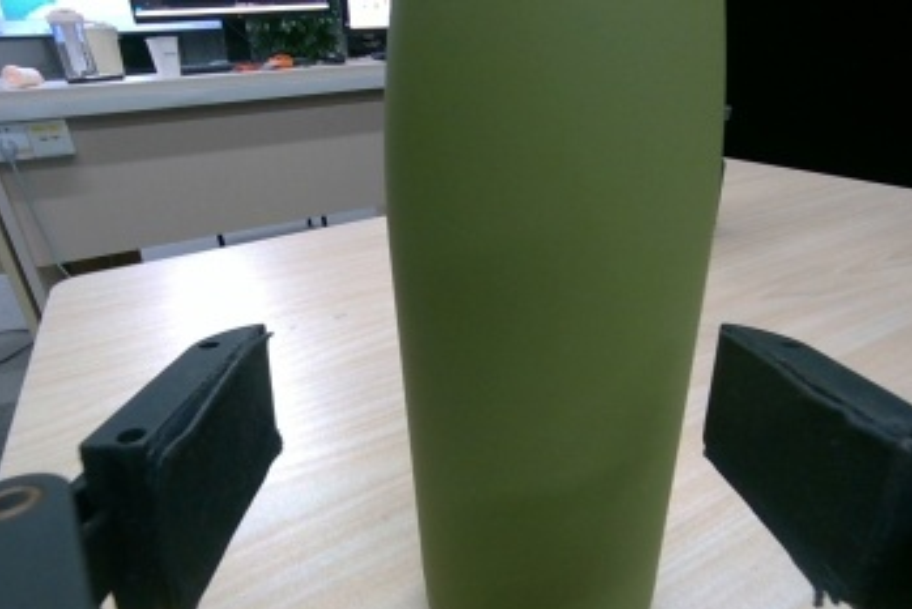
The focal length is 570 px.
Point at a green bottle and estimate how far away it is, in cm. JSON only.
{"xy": [557, 98], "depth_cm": 8.9}
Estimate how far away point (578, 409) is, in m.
0.114
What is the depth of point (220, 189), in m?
1.579
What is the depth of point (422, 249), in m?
0.110
